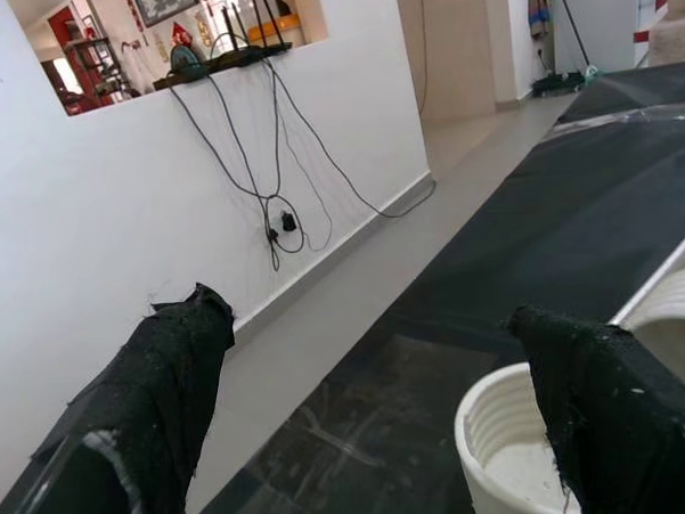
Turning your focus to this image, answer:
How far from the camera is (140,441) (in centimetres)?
6.2

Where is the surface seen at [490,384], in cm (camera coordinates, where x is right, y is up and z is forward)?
(5.6, -4.8, 17.5)

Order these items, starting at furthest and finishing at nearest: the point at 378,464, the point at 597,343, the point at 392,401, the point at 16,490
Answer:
1. the point at 392,401
2. the point at 378,464
3. the point at 597,343
4. the point at 16,490

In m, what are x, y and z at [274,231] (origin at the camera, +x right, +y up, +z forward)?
(-0.231, 0.083, 1.558)

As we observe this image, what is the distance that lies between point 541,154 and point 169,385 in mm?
447

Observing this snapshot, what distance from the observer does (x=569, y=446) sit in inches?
3.14

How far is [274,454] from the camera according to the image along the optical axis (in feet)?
0.680

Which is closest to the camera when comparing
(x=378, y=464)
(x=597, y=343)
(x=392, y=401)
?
(x=597, y=343)

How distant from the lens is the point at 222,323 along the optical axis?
0.316 feet

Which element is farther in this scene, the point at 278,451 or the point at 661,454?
the point at 278,451

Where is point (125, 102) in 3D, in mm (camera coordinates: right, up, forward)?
(-549, 392, 1175)

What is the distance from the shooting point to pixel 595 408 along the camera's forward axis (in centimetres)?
7.3

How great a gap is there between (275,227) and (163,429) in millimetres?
1517

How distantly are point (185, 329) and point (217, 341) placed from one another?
12 mm

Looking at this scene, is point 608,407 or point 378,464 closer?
point 608,407

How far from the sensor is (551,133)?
0.487 metres

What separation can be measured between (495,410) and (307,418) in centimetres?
9.0

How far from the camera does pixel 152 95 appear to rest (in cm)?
122.0

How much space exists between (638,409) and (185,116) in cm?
138.0

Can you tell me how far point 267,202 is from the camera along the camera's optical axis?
1531mm

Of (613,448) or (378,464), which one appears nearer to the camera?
(613,448)

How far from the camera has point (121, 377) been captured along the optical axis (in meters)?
0.067

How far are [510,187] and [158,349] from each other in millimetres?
373
